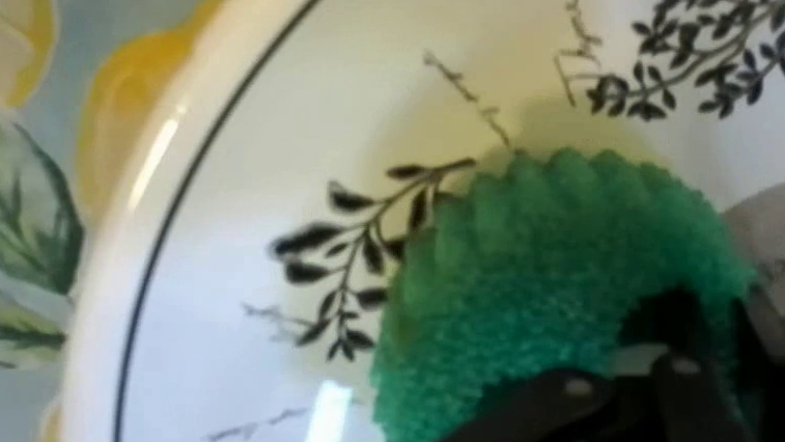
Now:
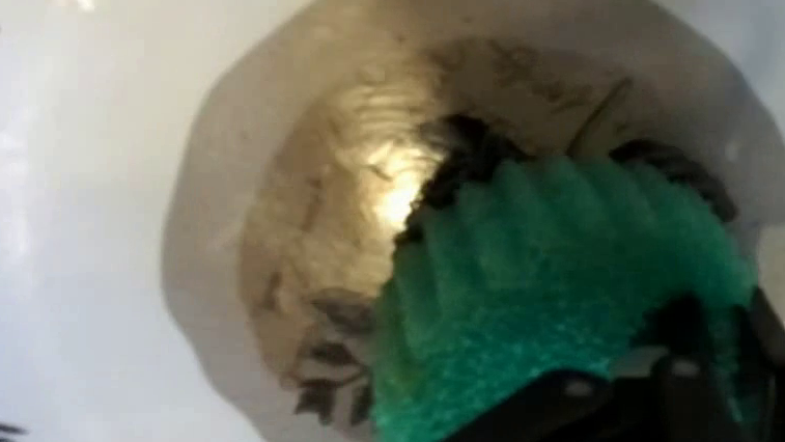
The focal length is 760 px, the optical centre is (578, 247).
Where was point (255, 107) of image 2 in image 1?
hidden
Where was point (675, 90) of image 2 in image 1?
out of view
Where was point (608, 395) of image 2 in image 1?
on the gripper
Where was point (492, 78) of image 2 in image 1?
out of view
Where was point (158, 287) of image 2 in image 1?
hidden
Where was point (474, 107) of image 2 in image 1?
out of view
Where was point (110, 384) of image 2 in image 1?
out of view
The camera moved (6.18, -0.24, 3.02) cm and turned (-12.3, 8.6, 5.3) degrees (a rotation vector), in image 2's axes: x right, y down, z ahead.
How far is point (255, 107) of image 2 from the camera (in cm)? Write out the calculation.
Match in image 1: hidden, so can't triangulate
Estimated depth ≈ 16.3 cm
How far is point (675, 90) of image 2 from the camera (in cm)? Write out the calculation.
Match in image 1: out of view, so can't triangulate
Estimated depth ≈ 16.9 cm
